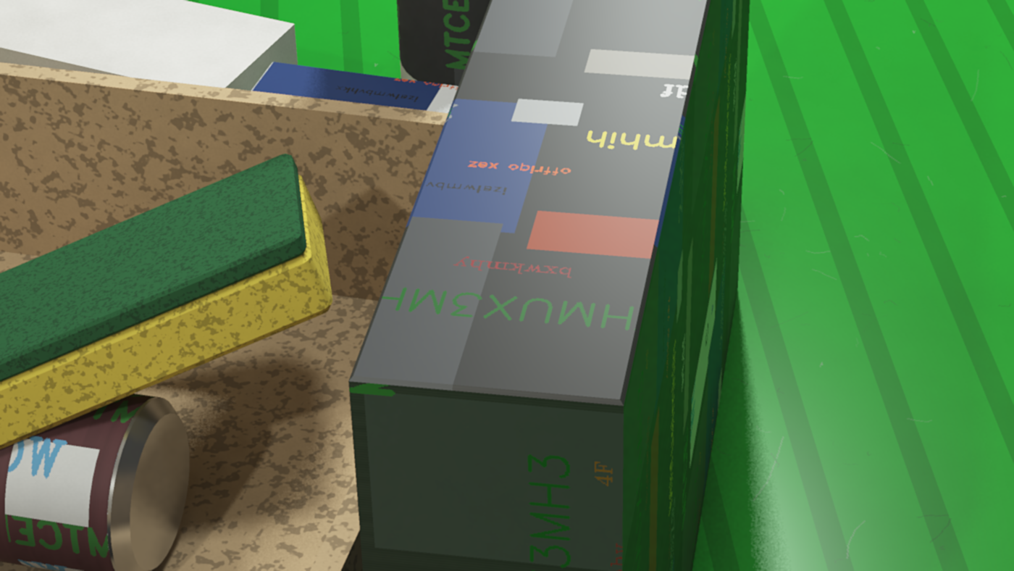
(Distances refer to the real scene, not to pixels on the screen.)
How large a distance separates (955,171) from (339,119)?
239 millimetres

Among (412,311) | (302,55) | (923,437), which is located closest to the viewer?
(412,311)

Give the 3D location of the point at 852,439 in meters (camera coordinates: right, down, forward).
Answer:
(0.107, 0.048, 0.732)

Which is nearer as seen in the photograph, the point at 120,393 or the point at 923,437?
the point at 120,393

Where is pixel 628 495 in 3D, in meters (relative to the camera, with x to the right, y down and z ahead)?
(0.024, 0.042, 0.472)

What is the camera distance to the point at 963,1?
0.96 m

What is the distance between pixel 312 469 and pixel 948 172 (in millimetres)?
274

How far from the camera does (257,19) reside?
33.34 inches

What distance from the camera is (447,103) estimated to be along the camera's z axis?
76.9 cm

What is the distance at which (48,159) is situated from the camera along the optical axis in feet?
2.60

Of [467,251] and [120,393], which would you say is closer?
[467,251]

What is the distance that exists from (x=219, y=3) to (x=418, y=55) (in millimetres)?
170

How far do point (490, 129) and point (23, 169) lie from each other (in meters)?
0.31

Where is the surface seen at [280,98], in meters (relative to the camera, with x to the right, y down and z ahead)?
(-0.073, -0.060, 0.762)

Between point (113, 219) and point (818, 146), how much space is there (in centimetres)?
25.9

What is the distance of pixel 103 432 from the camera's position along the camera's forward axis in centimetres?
65.5

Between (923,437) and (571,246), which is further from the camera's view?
(923,437)

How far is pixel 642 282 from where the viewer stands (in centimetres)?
48.0

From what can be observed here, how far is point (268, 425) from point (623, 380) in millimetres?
303

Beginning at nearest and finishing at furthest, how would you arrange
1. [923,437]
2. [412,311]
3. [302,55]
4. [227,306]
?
1. [412,311]
2. [227,306]
3. [923,437]
4. [302,55]

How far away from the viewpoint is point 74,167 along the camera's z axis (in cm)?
79.3

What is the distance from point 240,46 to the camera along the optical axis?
32.72 inches

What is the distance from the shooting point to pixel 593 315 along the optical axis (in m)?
0.47
